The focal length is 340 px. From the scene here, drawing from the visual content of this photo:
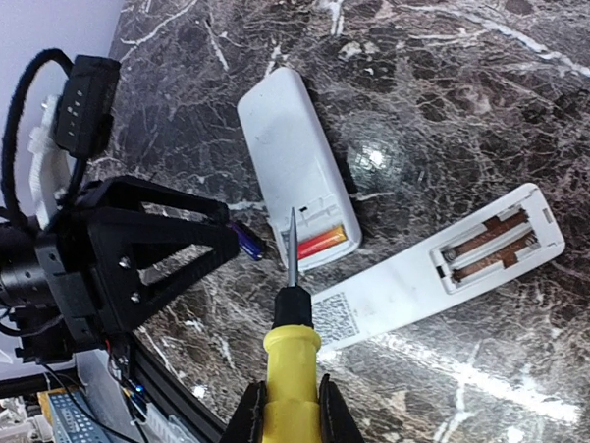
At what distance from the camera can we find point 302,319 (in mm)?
106

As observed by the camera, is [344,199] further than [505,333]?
Yes

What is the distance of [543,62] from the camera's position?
0.128 m

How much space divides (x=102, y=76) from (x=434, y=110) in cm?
17.4

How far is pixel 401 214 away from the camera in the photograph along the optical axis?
0.182 meters

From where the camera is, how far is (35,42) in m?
0.401

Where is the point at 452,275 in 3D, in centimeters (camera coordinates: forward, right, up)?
(15.0, 7.6, -2.6)

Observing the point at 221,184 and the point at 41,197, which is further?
the point at 221,184

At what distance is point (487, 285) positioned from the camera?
0.439 ft

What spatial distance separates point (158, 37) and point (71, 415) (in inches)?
28.30

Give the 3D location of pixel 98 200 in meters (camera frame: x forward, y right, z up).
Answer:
(0.162, -0.107, 0.012)

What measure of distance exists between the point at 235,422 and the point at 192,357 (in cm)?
26.4

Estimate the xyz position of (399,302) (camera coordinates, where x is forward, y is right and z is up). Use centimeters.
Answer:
(16.0, 5.2, -4.0)

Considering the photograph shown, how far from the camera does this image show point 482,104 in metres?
0.151

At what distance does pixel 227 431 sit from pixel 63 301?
0.126m

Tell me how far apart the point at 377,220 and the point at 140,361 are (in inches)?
14.21

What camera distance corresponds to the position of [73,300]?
0.140 metres

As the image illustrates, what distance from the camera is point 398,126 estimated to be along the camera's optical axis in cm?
18.2

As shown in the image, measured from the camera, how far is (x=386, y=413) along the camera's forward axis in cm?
18.2

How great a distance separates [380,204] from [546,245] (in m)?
0.095

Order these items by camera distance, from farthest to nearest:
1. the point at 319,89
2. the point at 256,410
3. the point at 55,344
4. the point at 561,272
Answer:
the point at 55,344 > the point at 319,89 > the point at 561,272 > the point at 256,410

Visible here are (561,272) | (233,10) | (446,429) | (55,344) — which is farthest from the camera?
(55,344)

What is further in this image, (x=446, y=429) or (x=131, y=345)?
(x=131, y=345)
